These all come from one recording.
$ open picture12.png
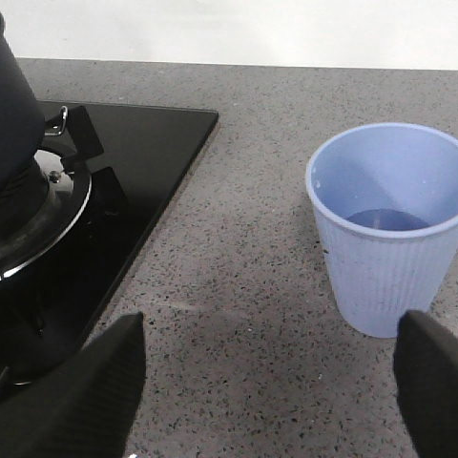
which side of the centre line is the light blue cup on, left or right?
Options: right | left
right
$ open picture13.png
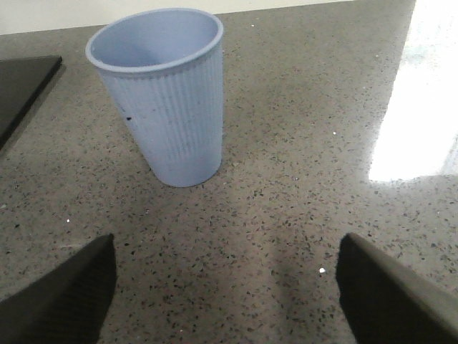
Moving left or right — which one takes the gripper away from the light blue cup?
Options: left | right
right
